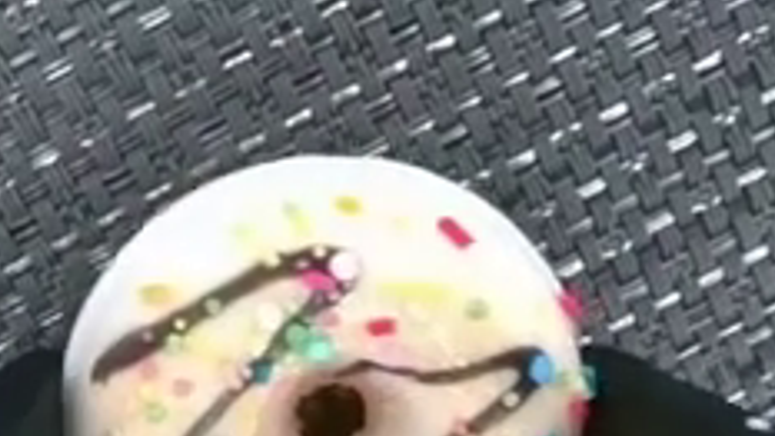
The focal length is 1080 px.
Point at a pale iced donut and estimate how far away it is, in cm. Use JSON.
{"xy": [330, 374], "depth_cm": 9.6}
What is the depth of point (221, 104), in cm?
10.7
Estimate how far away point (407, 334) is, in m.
0.095
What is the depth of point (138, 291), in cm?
9.7
